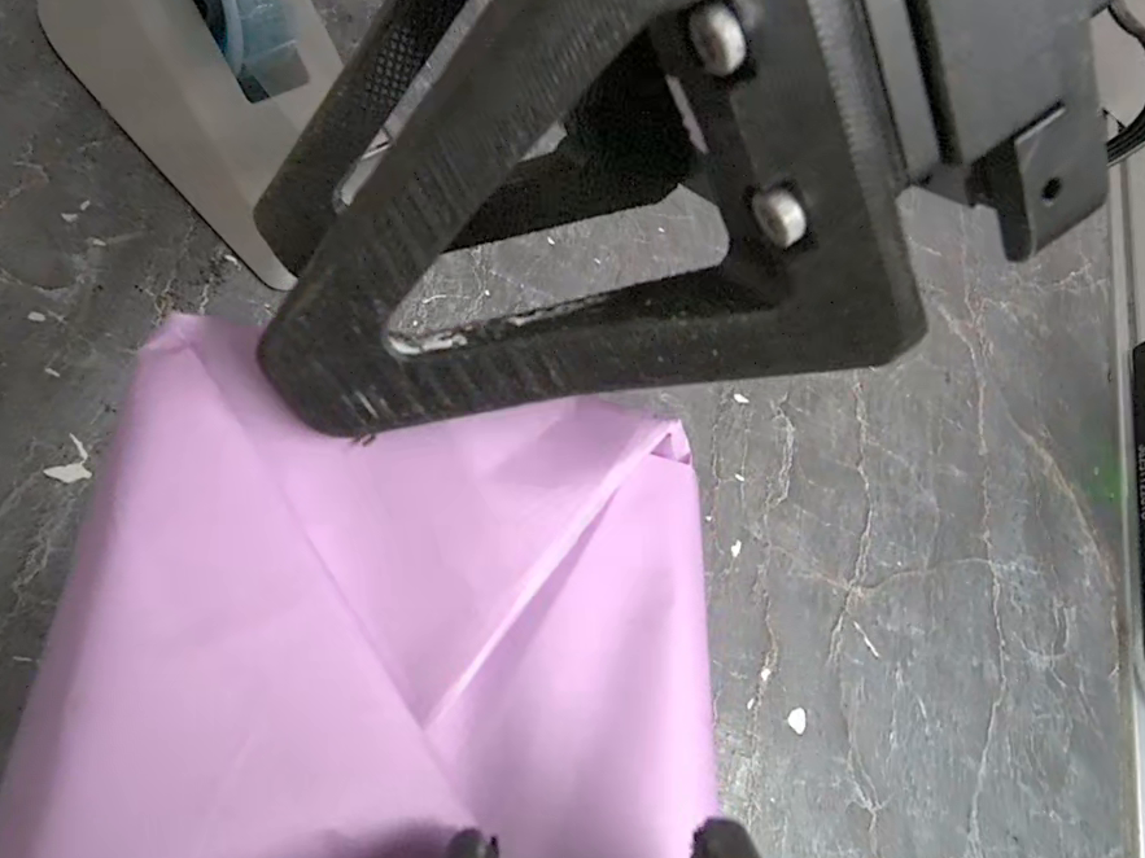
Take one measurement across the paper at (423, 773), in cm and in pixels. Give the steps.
True size ≈ 7.5 cm
Opposite edges: (8, 761), (716, 782)
Apparent size = √((716 - 8)² + (782 - 761)²) = 708 px
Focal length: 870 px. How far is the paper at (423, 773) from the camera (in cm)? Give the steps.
Distance = focal length · true size / apparent size = 870 · 7.5 / 708 = 9.2 cm
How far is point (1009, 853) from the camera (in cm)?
30.3
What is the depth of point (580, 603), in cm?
11.0
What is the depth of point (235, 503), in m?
0.100
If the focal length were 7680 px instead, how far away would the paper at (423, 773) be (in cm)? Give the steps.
Distance = focal length · true size / apparent size = 7680 · 7.5 / 708 = 81.4 cm
